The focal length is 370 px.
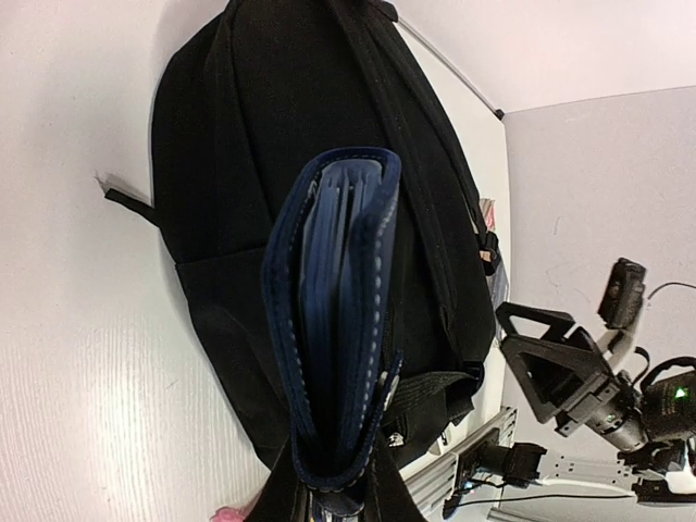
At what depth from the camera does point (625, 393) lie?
0.24m

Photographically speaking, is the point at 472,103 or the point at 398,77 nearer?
the point at 398,77

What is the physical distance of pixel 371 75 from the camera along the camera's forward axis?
0.748 feet

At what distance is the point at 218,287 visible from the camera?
22.7cm

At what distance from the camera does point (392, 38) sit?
0.30m

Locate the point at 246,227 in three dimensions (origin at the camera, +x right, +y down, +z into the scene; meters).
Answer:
(-0.053, -0.015, 0.208)

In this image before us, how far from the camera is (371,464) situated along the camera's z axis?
6.9cm

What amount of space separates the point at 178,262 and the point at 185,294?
25 mm

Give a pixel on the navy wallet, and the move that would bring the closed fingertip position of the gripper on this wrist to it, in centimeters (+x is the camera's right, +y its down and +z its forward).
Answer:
(337, 326), offset (0.0, -4.0, -3.5)

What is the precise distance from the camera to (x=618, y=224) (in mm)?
657

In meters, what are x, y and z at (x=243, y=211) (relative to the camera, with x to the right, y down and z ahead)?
(-0.055, -0.025, 0.206)

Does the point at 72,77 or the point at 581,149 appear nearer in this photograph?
the point at 72,77

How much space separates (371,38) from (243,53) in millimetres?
123

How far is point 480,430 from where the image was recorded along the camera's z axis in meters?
0.68

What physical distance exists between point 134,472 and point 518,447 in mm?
658

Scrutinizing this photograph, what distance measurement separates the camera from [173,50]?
0.26 m

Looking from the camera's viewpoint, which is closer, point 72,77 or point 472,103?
point 72,77

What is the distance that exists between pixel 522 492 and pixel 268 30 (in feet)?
3.42
